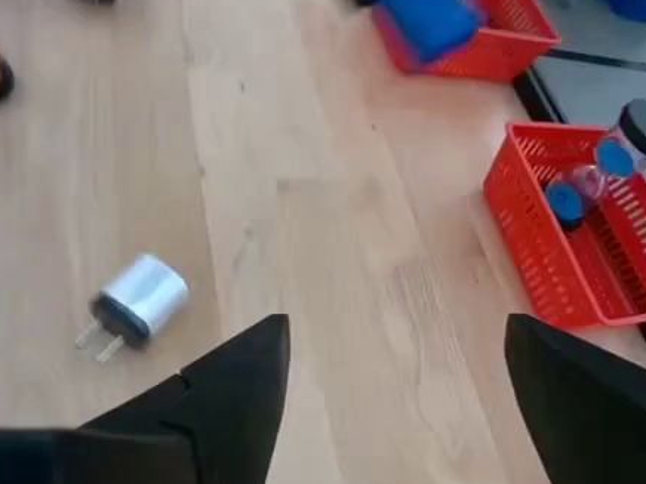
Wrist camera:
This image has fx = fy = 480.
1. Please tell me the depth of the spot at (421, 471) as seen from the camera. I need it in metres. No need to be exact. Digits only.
0.24
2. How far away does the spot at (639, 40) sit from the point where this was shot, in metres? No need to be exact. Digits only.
2.39
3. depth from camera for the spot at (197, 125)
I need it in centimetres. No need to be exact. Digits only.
32
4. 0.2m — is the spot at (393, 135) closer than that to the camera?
No
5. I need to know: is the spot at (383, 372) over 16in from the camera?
No
